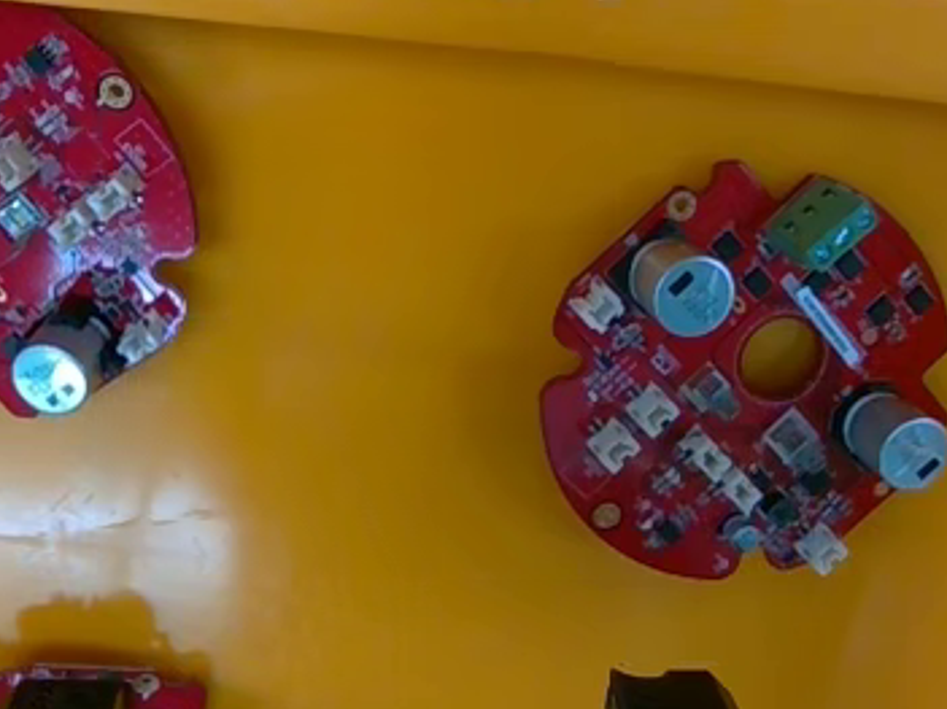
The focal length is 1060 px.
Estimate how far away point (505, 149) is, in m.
0.215
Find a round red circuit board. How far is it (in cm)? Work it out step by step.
Location: (683, 435)
Edges: (609, 546), (871, 206)
Apparent size = √((871 - 609)² + (546 - 206)²) = 429 px
Physical size ≈ 9.0 cm
Distance = focal length · physical size / apparent size = 1060 · 9.0 / 429 = 22.2 cm
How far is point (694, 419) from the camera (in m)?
0.225
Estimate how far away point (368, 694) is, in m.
0.263
